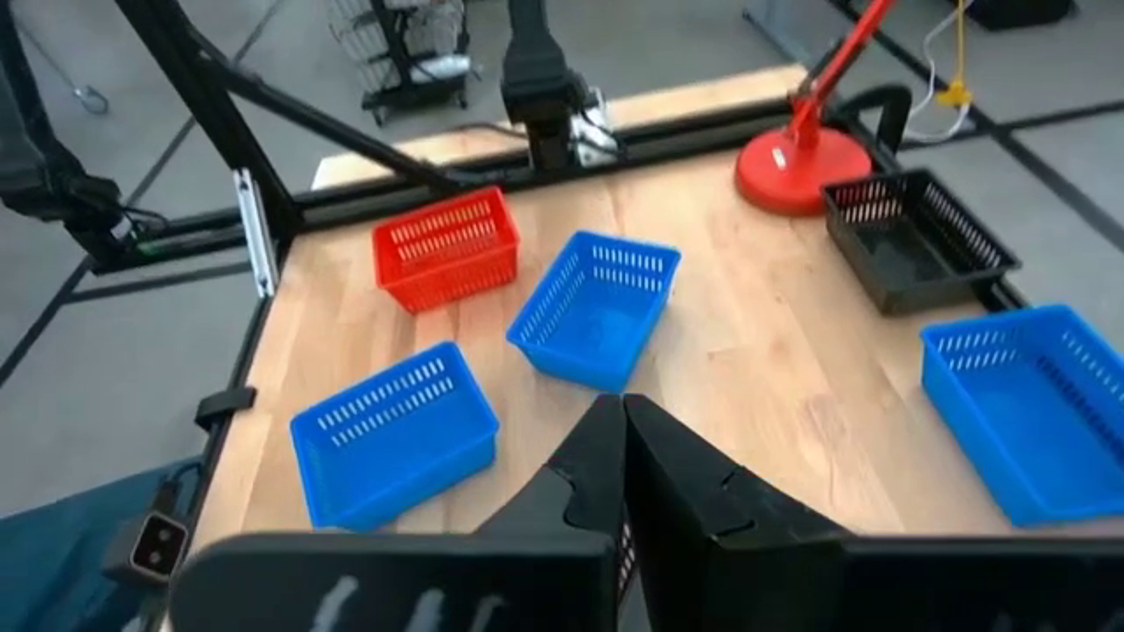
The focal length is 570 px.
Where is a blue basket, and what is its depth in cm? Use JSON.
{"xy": [392, 439], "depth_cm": 50.8}
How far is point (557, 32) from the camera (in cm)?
292.8
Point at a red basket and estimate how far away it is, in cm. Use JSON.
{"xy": [431, 274], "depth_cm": 57.2}
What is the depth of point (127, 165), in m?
2.72
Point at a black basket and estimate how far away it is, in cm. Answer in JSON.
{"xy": [926, 257], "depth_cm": 54.8}
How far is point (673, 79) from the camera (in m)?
2.42
